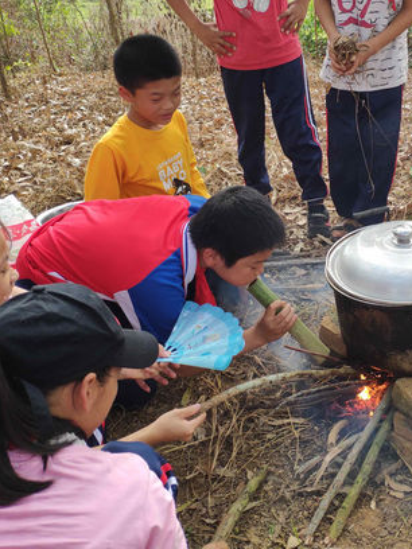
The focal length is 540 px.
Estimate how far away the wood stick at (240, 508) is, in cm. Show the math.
Endpoints: (263, 467), (218, 541)
True span ≈ 38.7 cm
Span in the image = √((263 − 218)² + (541 − 467)²) = 87 px
Depth = focal length × true span / span in the image = 540 × 38.7 / 87 = 240.2 cm
